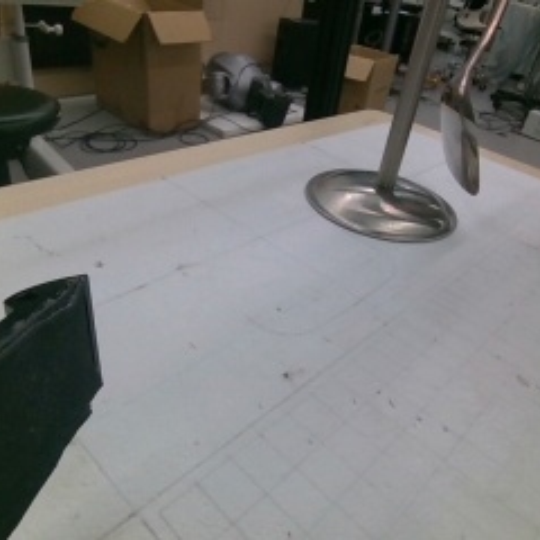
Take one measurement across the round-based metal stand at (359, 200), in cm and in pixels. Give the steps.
True size ~ 14.6 cm
Edge pixels: (306, 187), (455, 224)
Apparent size = sqrt((455 - 306)**2 + (224 - 187)**2) = 154 px
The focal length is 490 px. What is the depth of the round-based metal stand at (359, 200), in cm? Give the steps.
Distance = focal length * true size / apparent size = 490 * 14.6 / 154 = 46.5 cm
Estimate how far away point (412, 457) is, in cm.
24.1
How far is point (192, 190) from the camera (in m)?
0.450
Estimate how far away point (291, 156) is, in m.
0.556
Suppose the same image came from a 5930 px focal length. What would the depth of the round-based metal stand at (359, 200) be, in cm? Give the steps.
Distance = focal length * true size / apparent size = 5930 * 14.6 / 154 = 562.2 cm
